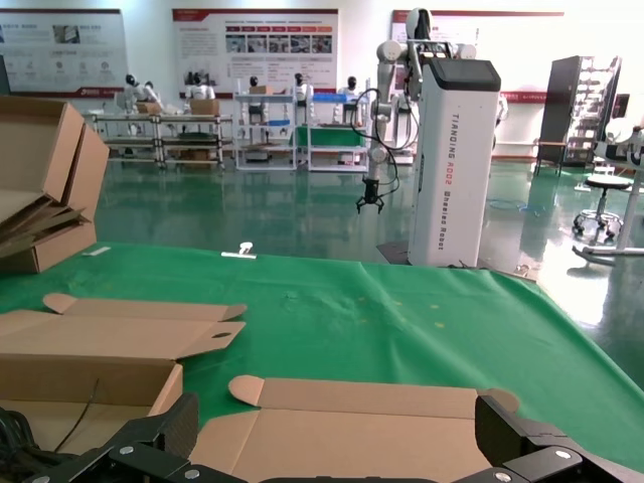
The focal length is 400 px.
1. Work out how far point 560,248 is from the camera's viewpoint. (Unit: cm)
Looks like 272.5 cm.
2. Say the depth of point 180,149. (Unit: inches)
Around 211.9 in.
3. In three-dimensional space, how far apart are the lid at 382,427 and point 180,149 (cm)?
Close to 559.2 cm.
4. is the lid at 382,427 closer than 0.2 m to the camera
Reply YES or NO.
NO.
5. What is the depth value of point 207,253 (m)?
0.817 m.
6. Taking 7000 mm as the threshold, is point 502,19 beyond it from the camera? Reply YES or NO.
NO.
